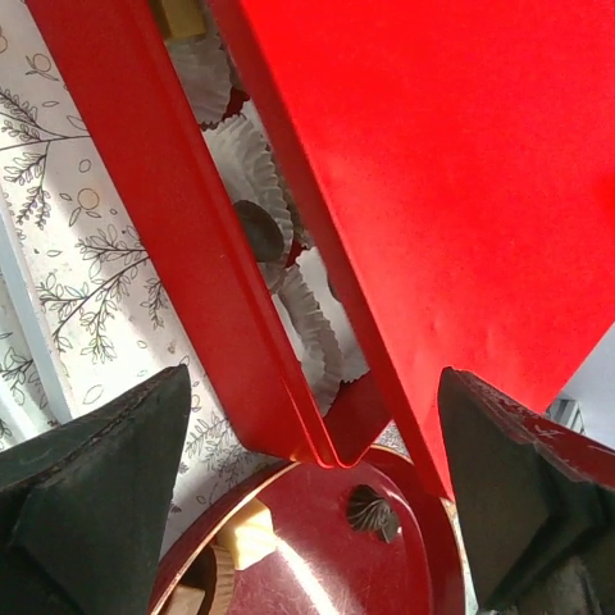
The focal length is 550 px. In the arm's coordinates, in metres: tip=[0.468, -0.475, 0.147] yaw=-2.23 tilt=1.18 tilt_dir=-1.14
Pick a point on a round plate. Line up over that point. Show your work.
Round plate: at (336, 570)
Going straight down, the gripper lands at: (95, 374)
Offset right in the image ≈ 0.160 m
Offset up in the image ≈ -0.123 m
Image right, in the arm's axes = (cos(yaw), sin(yaw)) = (cos(-2.23), sin(-2.23)) = (-0.612, -0.790)
Image up, in the arm's axes = (-sin(yaw), cos(yaw)) = (0.790, -0.612)
Move = offset right × image right + offset up × image up = 0.160 × (-0.612, -0.790) + (-0.123) × (0.790, -0.612) = (-0.195, -0.051) m
Goal = tip + move = (0.468, -0.475) + (-0.195, -0.051) = (0.273, -0.526) m
Length of the move = √((-0.195)² + (-0.051)²) = 0.202 m
Lined up before the move (within 0.02 m)? 0.202 ≥ 0.02, so no
